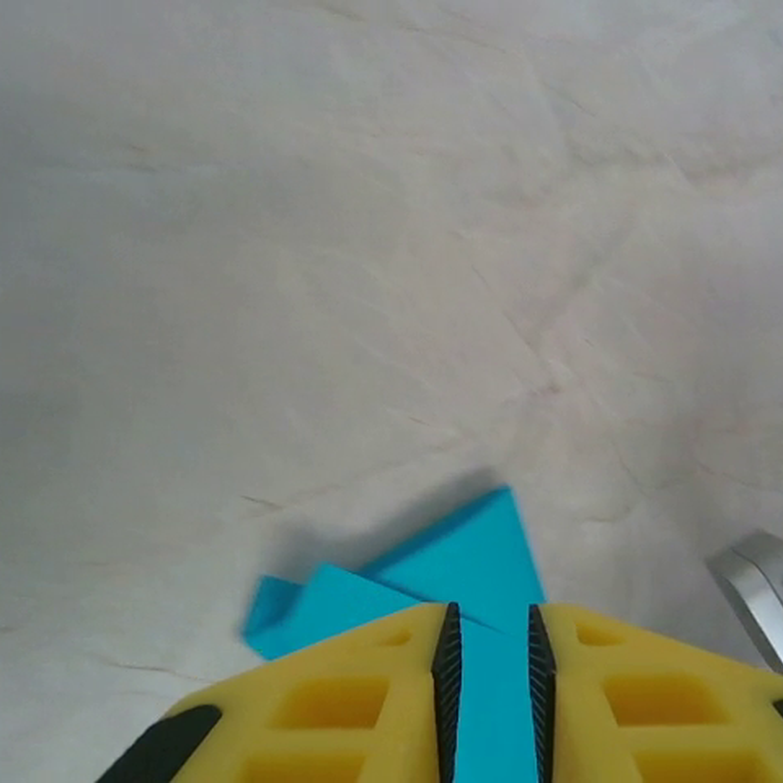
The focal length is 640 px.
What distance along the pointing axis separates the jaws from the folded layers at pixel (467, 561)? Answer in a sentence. I'd say 7.6cm.
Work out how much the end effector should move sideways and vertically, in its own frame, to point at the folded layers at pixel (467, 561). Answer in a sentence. Go 0.7cm to the left and 5.1cm down.
